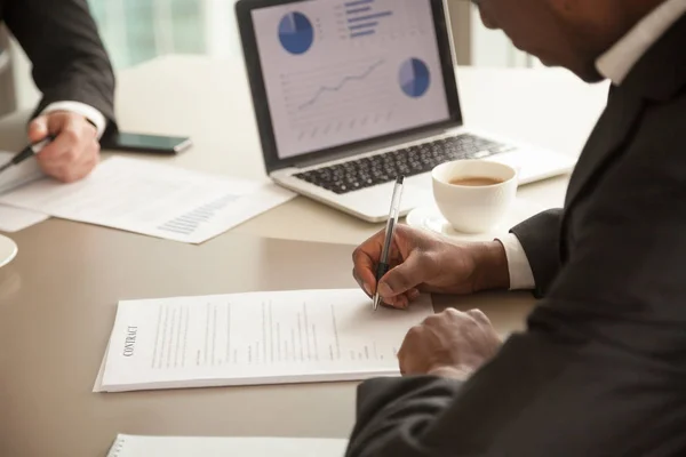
the pen at x=389, y=237 depth (from camera) (feet) ... 4.6
the document on table at x=255, y=339 camera depth (feet) ... 4.3
sensor-to-laptop keyboard distance (feet) ... 5.6
Euclidean the pen at x=389, y=237–the saucer at x=452, y=233 (feet) ... 0.4
viewer distance to the point at x=330, y=198 (feet) ... 5.3
the smartphone on table at x=145, y=143 z distance from camera (feet) ... 6.0
lens-to-saucer at x=452, y=233 distance (feet) ... 5.0
